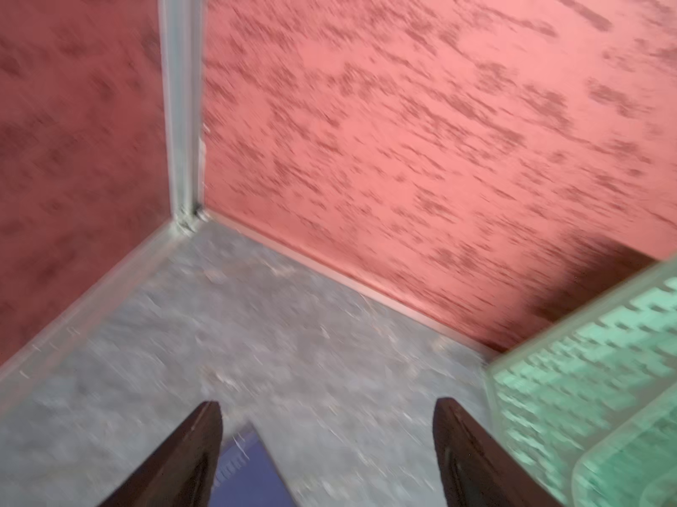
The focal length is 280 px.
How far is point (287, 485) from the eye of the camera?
28.6cm

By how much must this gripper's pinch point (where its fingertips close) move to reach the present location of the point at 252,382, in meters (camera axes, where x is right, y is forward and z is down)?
(-0.098, 0.237, 0.093)

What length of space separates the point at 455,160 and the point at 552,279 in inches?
8.91

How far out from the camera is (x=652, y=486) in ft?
1.02

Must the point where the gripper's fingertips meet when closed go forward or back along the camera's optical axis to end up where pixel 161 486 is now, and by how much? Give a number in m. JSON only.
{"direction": "back", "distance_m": 0.033}

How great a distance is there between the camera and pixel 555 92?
11.53 inches

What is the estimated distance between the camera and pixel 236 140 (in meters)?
0.41

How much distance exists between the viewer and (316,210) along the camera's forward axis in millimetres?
450

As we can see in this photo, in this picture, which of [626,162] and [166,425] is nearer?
[166,425]

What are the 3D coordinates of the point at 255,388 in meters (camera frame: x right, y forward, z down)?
(-0.097, 0.329, 0.147)

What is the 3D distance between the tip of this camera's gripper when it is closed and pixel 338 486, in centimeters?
27.5

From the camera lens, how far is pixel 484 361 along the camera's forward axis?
19.07 inches

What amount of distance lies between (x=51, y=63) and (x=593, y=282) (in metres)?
0.64

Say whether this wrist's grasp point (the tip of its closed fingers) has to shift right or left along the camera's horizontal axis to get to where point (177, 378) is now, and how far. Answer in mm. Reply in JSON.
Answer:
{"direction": "left", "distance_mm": 172}

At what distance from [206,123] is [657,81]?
0.50m

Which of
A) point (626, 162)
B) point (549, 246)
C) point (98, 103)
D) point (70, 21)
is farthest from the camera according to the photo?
point (549, 246)

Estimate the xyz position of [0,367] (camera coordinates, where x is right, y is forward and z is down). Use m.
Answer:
(-0.356, 0.285, 0.112)

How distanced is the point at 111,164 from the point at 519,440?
0.58m

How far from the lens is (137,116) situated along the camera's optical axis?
1.048 feet

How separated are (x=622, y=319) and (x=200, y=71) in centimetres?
55.6

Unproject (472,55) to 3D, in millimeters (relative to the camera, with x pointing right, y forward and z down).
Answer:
(134, 290, -187)

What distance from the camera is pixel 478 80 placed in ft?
0.99

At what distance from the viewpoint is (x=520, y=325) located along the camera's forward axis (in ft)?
1.61

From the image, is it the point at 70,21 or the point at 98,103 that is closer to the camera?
the point at 70,21

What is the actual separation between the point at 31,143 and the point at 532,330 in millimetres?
668

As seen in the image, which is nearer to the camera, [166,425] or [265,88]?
[166,425]

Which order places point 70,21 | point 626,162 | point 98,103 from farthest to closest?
point 626,162, point 98,103, point 70,21
